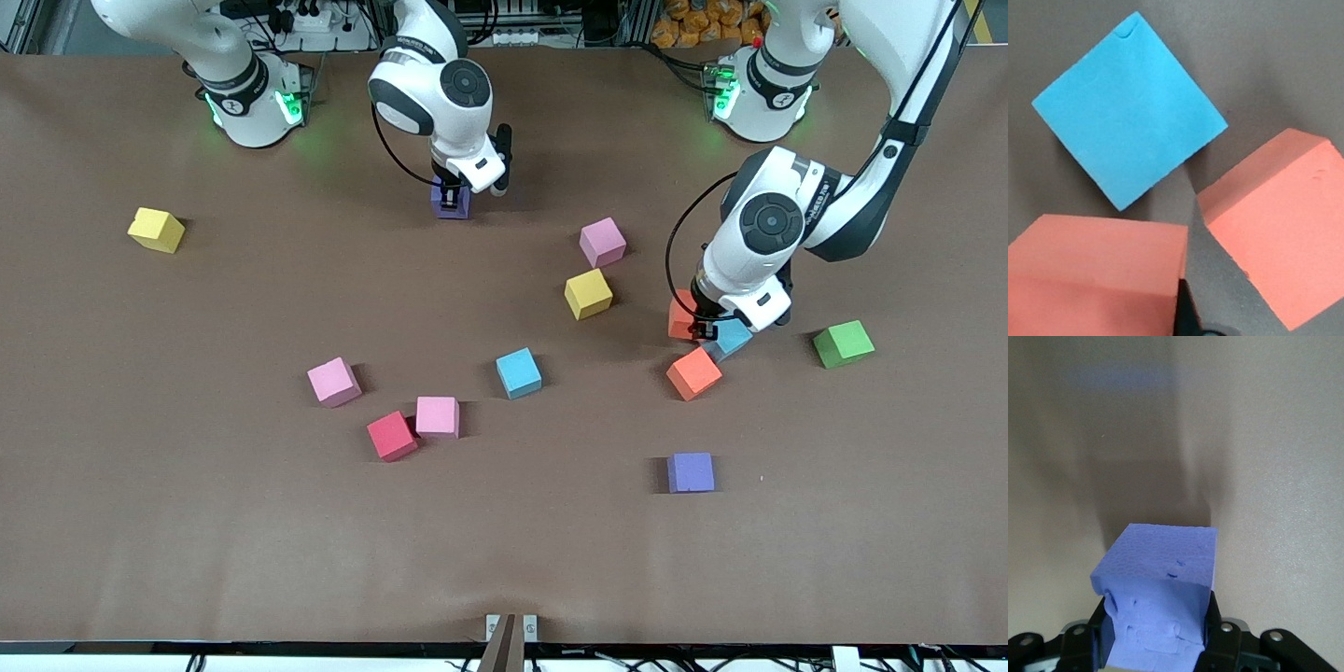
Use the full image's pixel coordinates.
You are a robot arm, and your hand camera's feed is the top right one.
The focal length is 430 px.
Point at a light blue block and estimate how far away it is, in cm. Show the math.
Position in the image: (1130, 111)
Endpoints: (1083, 56), (1174, 169)
Span in the image = sqrt((1174 - 1083)^2 + (169 - 56)^2) = 145 px
Actual span: about 6.0 cm
Depth = focal length * actual span / span in the image = 430 * 6.0 / 145 = 17.8 cm
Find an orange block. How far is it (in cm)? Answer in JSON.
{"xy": [1086, 312], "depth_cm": 12.7}
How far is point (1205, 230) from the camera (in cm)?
24.2
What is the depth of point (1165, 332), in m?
0.124
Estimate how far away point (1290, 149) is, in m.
0.192
